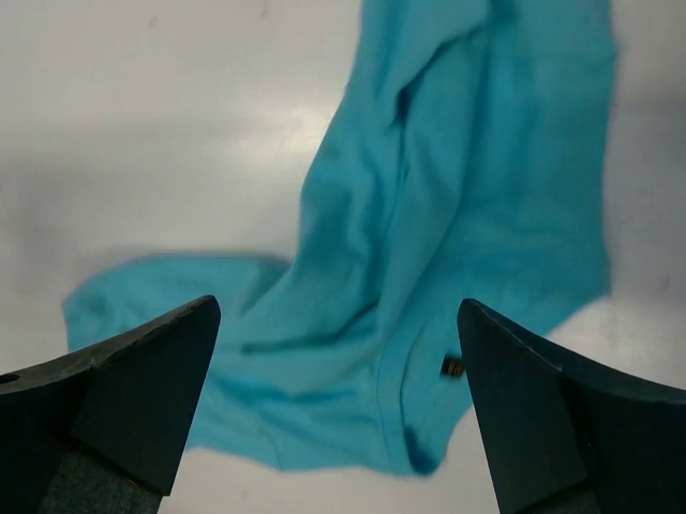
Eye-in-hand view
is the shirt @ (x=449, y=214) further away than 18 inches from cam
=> nope
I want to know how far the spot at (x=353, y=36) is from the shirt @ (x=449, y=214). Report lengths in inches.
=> Somewhere around 4.5 inches.
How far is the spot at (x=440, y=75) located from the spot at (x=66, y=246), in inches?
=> About 13.4 inches, straight-line.
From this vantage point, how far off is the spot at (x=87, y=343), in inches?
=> 15.5 inches from the camera.
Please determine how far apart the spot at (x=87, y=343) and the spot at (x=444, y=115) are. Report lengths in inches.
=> Approximately 14.9 inches.
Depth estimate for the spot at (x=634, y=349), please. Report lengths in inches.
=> 9.6 inches from the camera.
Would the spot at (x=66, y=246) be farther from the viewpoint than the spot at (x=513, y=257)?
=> yep
